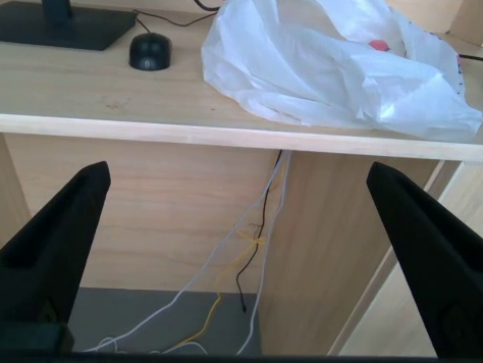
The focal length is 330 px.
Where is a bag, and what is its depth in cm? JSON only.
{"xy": [322, 60], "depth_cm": 26.0}
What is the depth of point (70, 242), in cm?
9.1
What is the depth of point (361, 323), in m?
0.489
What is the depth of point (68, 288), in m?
0.089
